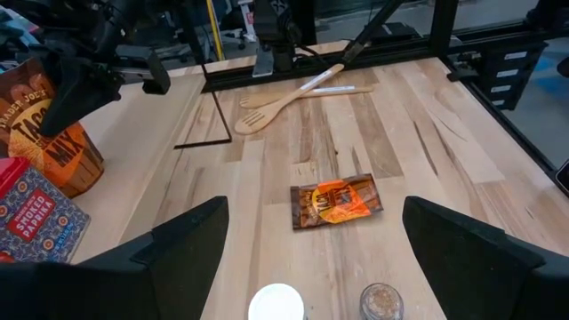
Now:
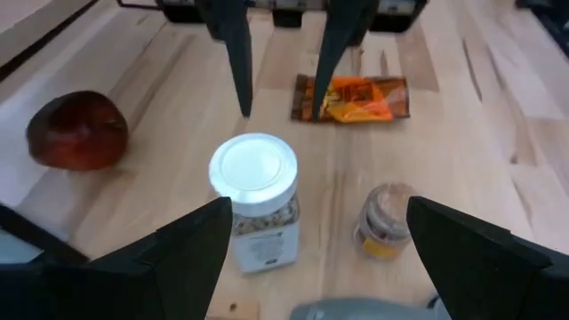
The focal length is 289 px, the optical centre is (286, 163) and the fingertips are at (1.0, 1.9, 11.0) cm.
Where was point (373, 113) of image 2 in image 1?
[355, 212]
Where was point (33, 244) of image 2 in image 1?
out of view
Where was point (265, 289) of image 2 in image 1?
out of view
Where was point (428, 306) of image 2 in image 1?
out of view
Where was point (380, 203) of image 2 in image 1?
[369, 305]
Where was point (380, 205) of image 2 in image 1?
[369, 307]
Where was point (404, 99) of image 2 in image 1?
[375, 195]
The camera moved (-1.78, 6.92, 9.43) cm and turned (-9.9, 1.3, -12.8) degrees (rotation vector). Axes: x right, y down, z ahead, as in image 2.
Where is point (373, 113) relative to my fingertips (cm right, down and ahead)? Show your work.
Match in image 1: (355, 212)
Lens distortion: small
Corrected for the turn = (355, 212) rotated by (9.9, -1.3, 12.8) degrees = (340, 175)
Disparity in y = 175 - 113 = 62 px
Pixels from centre = 175 - 163 = 12 px
Depth = (focal length * move down - pixels from centre * move ahead) / disparity = (289 * 6.92 - 12 * 9.43) / 62 = (1999.88 - 113.16) / 62 = 1886.72 / 62 = 30.4 cm
Right of the camera = (x - centre x) * depth / focal length = (373 - 286) * 30.4 / 289 = 9.2 cm
Down from the camera = (y - centre y) * depth / focal length = (113 - 163) * 30.4 / 289 = -5.3 cm
From the fingertips = (right, down, depth) - fingertips = (9.2, -5.3, 30.4) - (1.0, 1.9, 11.0) = (8.2, -7.2, 19.4) cm
Between the fingers? no
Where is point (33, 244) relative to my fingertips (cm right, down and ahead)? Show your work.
Match in image 1: out of view, so can't triangulate
Estimated depth: about 17.0 cm
Right of the camera: about -15.1 cm
Down from the camera: about 4.8 cm
From the fingertips = (right, down, depth) - fingertips = (-15.1, 4.8, 17.0) - (1.0, 1.9, 11.0) = (-16.1, 2.9, 6.0) cm
Between the fingers? no
